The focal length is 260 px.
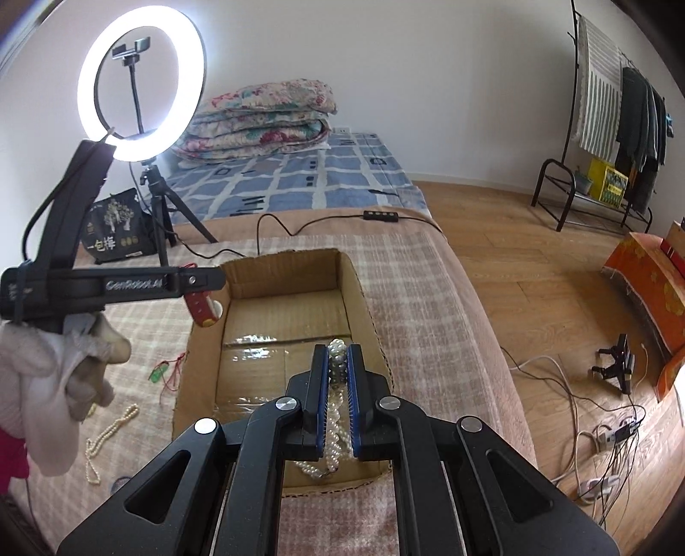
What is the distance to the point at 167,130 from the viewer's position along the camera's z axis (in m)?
0.26

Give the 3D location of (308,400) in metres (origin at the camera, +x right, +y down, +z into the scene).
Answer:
(-0.009, 0.038, 0.081)

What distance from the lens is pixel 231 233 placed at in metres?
0.48

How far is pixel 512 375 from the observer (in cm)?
56.0

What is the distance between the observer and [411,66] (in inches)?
40.74

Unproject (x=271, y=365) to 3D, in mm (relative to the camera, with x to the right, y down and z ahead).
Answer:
(-71, 87, 267)

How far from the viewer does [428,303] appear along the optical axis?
1.061ft

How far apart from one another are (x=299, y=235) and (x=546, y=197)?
1.94 meters

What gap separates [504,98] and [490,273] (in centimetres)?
121.4

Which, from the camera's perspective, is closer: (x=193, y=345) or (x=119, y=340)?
(x=119, y=340)

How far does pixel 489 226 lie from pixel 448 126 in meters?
0.68

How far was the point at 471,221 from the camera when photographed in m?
1.15

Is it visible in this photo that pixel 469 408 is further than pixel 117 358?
Yes

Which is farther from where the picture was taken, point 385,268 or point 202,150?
point 202,150

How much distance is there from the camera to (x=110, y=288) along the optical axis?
9.5cm

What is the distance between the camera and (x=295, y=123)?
0.91m

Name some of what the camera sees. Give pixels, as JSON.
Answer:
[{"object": "pearl necklace", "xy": [336, 377]}]

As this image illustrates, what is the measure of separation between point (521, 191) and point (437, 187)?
0.73 m
